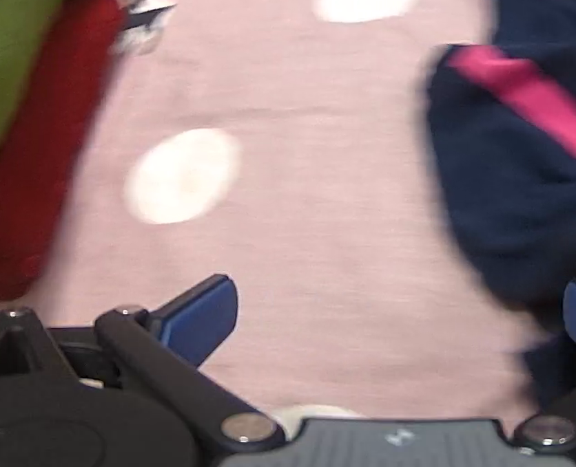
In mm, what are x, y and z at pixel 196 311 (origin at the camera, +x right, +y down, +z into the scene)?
(-23, 19, 123)

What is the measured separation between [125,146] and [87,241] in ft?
0.24

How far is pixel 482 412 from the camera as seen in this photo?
0.18 meters

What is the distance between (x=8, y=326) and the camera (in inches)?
3.63

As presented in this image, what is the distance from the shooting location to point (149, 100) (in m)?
0.36

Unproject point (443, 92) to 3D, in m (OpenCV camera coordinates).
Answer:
(0.081, -0.075, 0.255)

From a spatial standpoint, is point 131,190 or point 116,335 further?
point 131,190

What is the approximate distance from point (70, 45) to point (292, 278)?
0.24 meters

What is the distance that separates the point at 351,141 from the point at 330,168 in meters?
0.02

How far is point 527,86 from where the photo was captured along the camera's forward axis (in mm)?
234

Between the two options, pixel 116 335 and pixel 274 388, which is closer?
pixel 116 335

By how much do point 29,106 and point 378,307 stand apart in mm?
243

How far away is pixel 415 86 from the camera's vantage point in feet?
0.93

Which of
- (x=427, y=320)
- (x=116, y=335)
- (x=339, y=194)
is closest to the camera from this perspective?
(x=116, y=335)

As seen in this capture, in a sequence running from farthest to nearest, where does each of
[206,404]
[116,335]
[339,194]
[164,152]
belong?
[164,152] > [339,194] > [116,335] > [206,404]

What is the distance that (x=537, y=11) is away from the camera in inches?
11.02

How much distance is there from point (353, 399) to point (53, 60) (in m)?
0.29

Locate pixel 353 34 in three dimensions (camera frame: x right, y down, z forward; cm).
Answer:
(4.2, -13.6, 32.9)

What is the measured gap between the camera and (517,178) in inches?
8.72

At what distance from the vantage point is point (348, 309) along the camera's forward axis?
0.759ft

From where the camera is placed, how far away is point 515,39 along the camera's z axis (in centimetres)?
27.5

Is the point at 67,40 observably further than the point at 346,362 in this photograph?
Yes

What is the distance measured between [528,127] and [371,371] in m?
0.14
